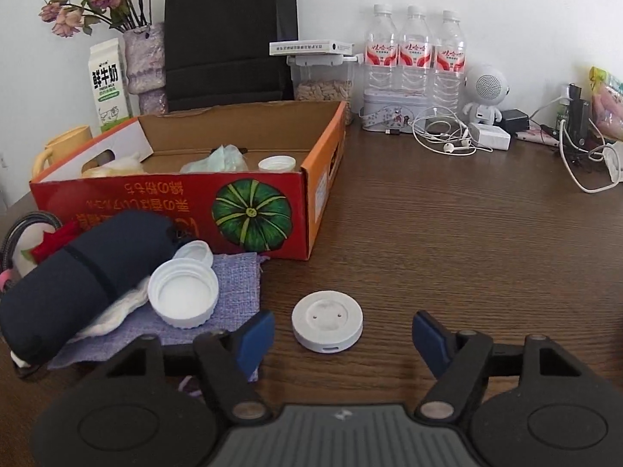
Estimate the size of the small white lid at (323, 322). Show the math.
True span: about 3.9 cm
Endpoints: (292, 322), (362, 322)
Span in pixels = 362 - 292 = 70 px
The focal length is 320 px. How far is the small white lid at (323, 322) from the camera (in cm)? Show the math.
Distance from the camera = focal length * true span / span in pixels = 320 * 3.9 / 70 = 17.8 cm
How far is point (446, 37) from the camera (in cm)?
46.8
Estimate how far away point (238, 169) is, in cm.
25.8
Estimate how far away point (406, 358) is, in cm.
16.5
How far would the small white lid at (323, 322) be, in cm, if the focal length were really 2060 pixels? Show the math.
Distance from the camera = focal length * true span / span in pixels = 2060 * 3.9 / 70 = 114.8 cm
